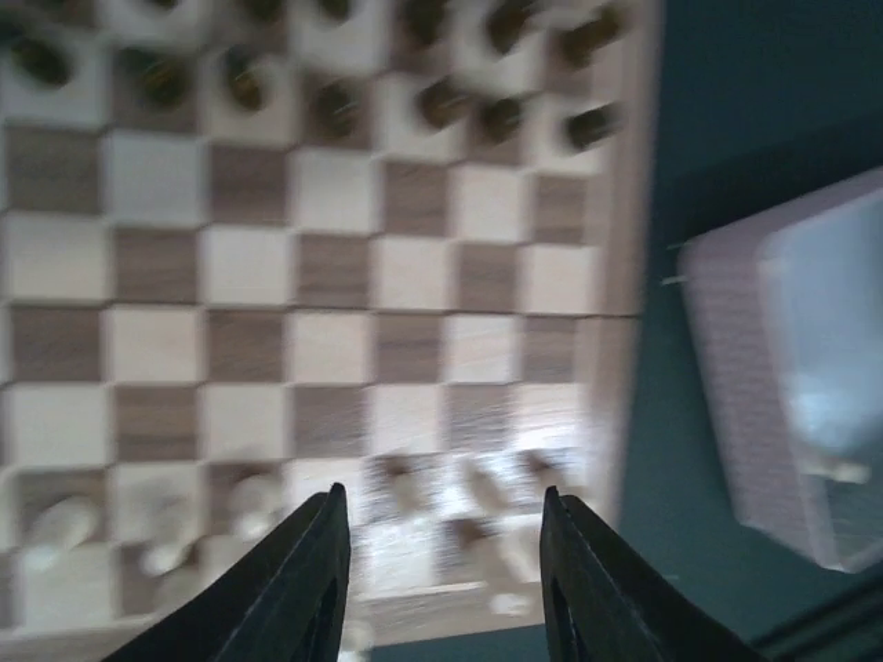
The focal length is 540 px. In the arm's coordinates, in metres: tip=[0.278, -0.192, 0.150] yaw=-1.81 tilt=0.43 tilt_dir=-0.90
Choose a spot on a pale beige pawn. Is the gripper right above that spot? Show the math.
Pale beige pawn: pixel (255, 497)
Where the gripper would land: (366, 386)
Offset right in the picture ≈ -0.042 m
Offset up in the picture ≈ -0.041 m
Picture right, in the arm's axes = (cos(yaw), sin(yaw)) = (cos(-1.81), sin(-1.81)) = (-0.237, -0.972)
Picture up, in the arm's axes = (-sin(yaw), cos(yaw)) = (0.972, -0.237)
Move = offset right · picture right + offset up · picture up = -0.042 · (-0.237, -0.972) + (-0.041) · (0.972, -0.237) = (-0.030, 0.051) m
Goal = tip + move = (0.278, -0.192) + (-0.030, 0.051) = (0.248, -0.141) m
Length of the move = √((-0.030)² + 0.051²) = 0.059 m
Lined up (within 0.02 m)? 0.059 ≥ 0.02, so no
